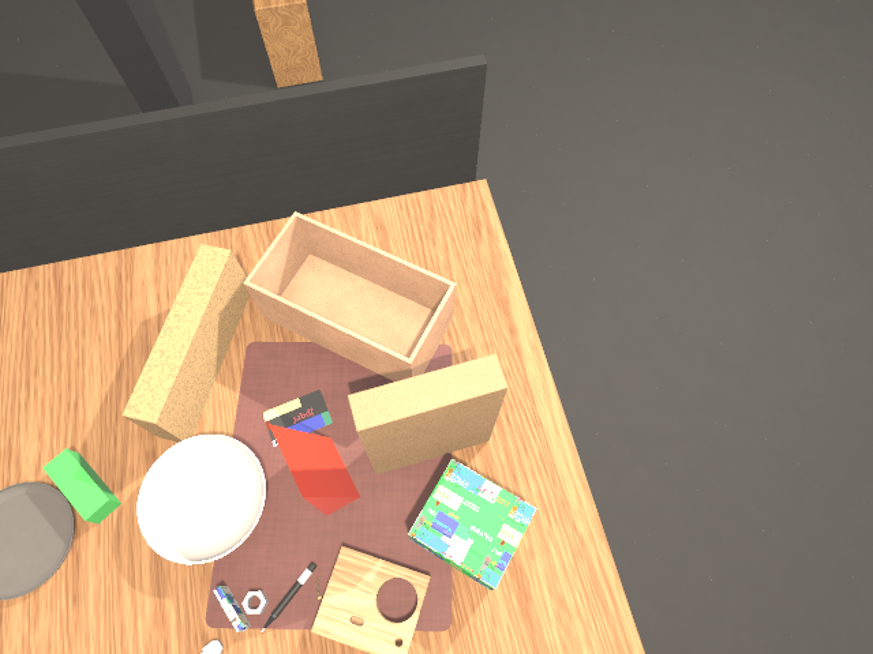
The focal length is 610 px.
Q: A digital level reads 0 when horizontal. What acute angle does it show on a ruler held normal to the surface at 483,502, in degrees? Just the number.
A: 90
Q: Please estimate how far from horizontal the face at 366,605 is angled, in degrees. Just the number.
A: 0
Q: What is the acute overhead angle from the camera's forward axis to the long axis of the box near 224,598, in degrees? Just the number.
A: 38
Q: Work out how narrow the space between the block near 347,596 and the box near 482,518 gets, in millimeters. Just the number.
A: 25
